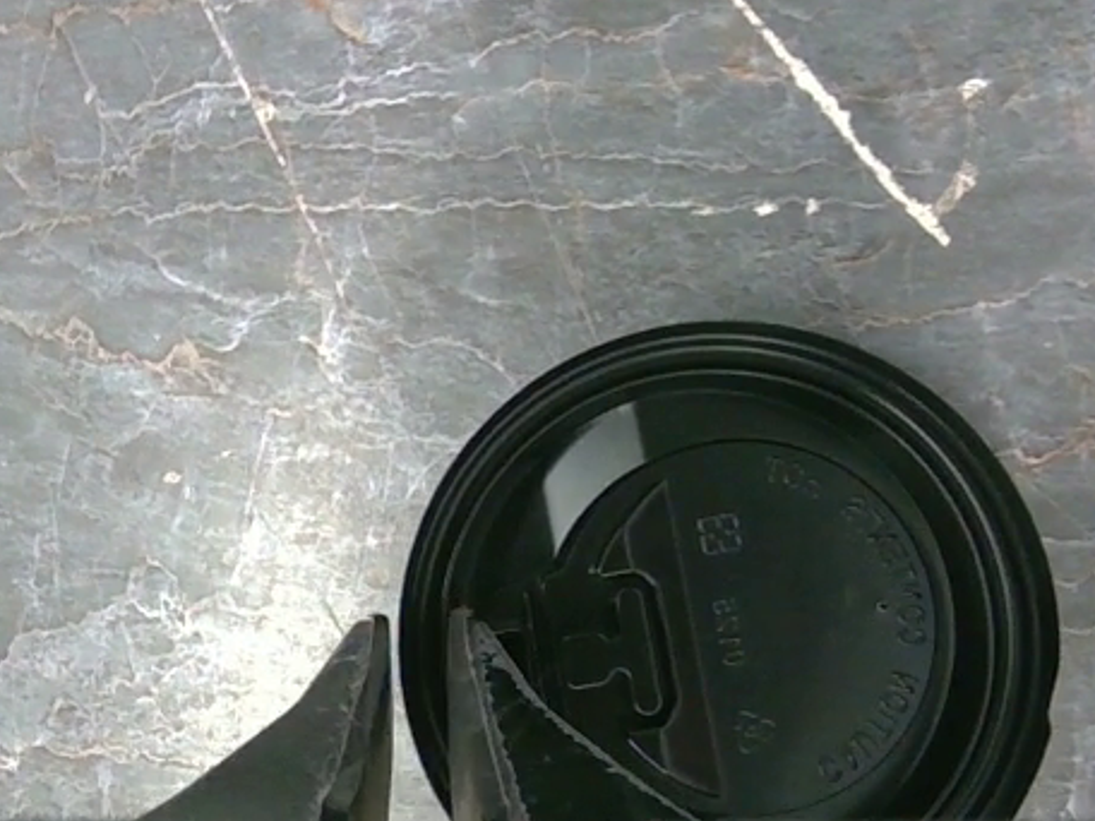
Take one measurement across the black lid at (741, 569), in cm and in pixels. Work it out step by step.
True span ≈ 9.3 cm
Opposite edges: (410, 562), (1048, 577)
Span in pixels = √((1048 − 410)² + (577 − 562)²) = 638 px
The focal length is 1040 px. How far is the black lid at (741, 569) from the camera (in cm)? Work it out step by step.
Depth = focal length × true span / span in pixels = 1040 × 9.3 / 638 = 15.2 cm
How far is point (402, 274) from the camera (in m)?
0.183
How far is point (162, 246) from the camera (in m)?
0.194
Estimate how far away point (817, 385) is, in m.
0.155
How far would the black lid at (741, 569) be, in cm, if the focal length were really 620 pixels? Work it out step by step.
Depth = focal length × true span / span in pixels = 620 × 9.3 / 638 = 9.0 cm
